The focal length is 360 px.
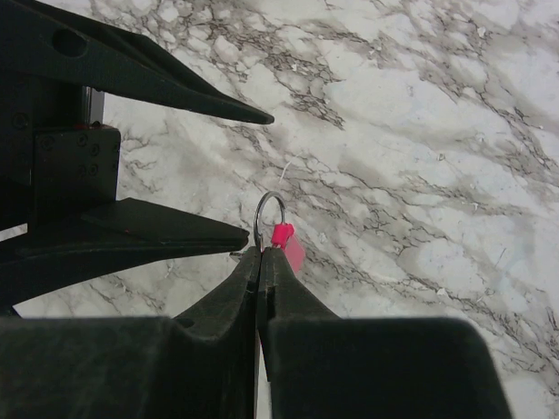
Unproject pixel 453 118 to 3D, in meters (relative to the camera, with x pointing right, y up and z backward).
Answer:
(0.180, 0.094, -0.367)

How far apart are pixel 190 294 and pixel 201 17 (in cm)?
32.0

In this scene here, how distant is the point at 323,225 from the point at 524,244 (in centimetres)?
19.2

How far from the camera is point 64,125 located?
0.159 meters

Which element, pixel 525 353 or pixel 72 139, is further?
pixel 525 353

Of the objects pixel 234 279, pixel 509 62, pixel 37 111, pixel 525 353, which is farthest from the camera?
pixel 509 62

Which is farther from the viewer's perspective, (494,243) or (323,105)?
(323,105)

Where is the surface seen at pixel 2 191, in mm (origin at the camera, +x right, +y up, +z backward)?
(-112, 7, -143)

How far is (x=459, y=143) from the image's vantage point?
0.362 metres

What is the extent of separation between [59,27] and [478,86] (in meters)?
0.388

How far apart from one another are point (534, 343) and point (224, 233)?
316 mm

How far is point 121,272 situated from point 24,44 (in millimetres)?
305

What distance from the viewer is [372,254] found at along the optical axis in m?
0.350

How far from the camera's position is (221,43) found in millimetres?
414

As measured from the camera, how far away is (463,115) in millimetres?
367

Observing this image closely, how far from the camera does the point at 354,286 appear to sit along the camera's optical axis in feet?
1.134

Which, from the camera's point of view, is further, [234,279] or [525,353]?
[525,353]

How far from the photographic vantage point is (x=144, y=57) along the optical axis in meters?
0.153

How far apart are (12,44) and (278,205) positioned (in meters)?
0.280

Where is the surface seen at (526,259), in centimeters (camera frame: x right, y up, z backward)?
(23.3, -4.7, -33.3)

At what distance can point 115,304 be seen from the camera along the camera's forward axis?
367 millimetres

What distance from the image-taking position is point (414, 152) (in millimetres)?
365

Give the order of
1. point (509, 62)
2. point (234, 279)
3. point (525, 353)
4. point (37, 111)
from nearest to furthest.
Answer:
point (234, 279)
point (37, 111)
point (525, 353)
point (509, 62)
